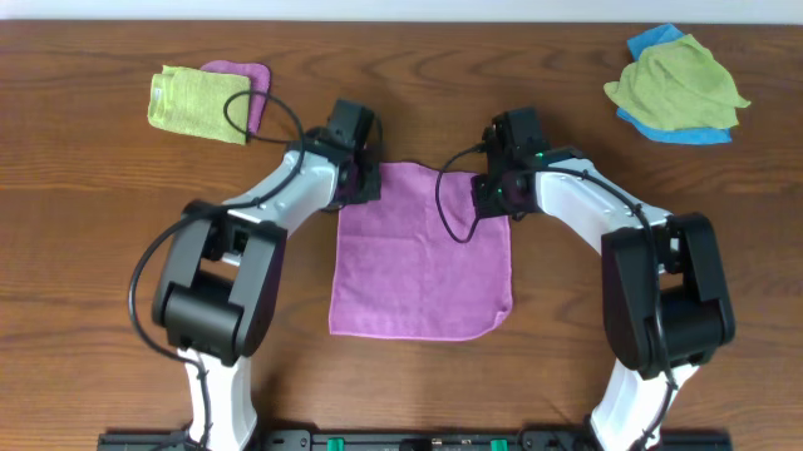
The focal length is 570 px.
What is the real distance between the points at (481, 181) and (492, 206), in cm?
4.1
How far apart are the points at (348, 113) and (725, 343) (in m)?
0.499
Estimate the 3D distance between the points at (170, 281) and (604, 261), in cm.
38.5
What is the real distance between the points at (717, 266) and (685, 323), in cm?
5.7
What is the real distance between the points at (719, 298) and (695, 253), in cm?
4.5
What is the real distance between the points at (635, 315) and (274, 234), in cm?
31.8
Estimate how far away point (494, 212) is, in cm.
85.7
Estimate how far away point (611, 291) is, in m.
0.514
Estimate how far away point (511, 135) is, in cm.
76.6
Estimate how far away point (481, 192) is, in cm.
85.7
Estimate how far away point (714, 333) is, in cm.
49.6
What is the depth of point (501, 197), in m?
0.828
